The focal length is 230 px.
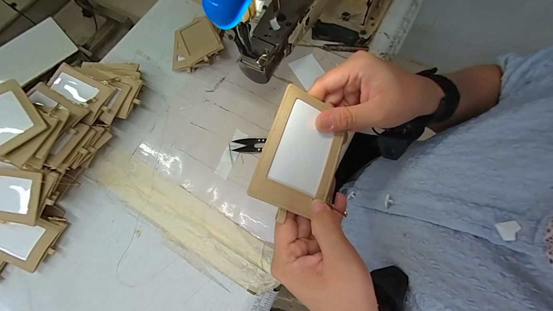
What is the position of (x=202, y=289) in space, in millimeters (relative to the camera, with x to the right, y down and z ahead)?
(-106, 192, 334)

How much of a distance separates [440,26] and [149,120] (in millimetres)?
1411

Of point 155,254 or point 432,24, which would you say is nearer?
point 155,254

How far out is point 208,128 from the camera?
1.352 ft

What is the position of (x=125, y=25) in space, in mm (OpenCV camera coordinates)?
(-849, -732, 1312)

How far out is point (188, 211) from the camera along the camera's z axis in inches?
14.64

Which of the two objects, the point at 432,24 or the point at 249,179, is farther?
the point at 432,24

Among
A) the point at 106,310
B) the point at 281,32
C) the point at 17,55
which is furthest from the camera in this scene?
the point at 17,55

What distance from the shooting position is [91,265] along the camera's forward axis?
0.351 m

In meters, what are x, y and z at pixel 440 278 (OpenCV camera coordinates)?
(0.141, 0.106, 0.200)

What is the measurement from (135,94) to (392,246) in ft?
1.455

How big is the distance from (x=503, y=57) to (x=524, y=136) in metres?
0.188

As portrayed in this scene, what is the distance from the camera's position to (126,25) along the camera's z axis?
1.316 meters

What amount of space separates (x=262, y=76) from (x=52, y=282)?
42.9 centimetres

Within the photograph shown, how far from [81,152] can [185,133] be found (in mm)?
152

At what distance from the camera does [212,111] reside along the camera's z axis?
0.421 m

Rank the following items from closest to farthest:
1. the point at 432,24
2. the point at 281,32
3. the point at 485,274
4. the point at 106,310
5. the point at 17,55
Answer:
the point at 485,274 < the point at 281,32 < the point at 106,310 < the point at 17,55 < the point at 432,24

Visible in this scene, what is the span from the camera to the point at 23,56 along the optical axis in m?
0.851

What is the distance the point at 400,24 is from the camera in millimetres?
482

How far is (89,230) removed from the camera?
36.9 cm

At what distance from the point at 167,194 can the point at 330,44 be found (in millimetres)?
403

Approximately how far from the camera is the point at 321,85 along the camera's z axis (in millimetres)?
221

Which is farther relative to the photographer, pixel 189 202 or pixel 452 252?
pixel 189 202
